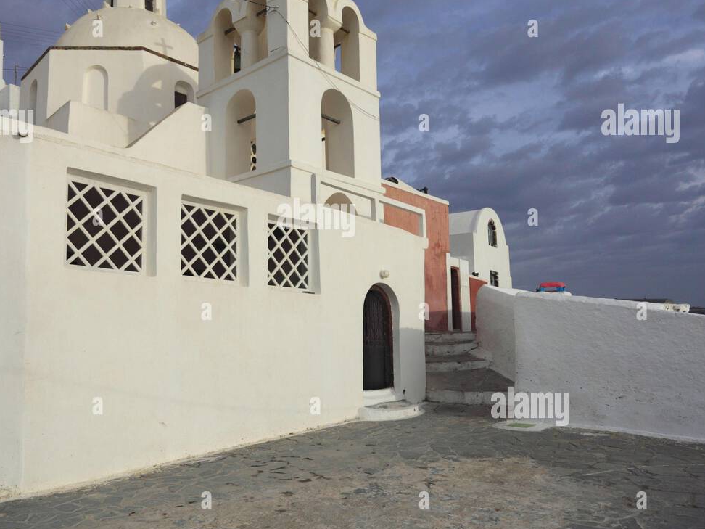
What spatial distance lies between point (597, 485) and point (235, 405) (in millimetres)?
3858

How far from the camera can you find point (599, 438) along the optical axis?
744cm

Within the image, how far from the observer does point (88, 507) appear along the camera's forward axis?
461 cm

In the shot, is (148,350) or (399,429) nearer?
(148,350)

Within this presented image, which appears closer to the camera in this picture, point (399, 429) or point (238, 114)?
point (399, 429)

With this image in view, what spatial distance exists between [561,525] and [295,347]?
4.37 metres

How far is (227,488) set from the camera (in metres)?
5.22

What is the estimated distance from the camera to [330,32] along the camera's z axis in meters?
12.6

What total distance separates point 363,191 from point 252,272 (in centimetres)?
546

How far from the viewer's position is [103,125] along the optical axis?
13.0 m

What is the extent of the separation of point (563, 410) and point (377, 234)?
375 cm

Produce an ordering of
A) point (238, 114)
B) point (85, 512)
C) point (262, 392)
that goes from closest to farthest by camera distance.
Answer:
point (85, 512) < point (262, 392) < point (238, 114)

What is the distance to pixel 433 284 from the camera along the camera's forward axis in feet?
48.7

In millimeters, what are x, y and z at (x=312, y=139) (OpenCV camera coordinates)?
(-770, -2374, 11426)

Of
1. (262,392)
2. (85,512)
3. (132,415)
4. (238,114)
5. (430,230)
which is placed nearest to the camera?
(85,512)

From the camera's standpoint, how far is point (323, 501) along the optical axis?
4.86 m

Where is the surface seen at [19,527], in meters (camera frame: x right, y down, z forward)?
(-2.31, 1.82, 4.10)

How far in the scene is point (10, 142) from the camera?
511 cm

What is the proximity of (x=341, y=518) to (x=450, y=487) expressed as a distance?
4.10 feet

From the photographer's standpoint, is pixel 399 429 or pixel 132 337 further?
pixel 399 429

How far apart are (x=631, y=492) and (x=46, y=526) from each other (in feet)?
14.8

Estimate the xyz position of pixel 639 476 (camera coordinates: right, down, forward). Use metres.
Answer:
(2.57, 1.90, 5.65)

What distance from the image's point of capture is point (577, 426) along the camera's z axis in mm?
8181
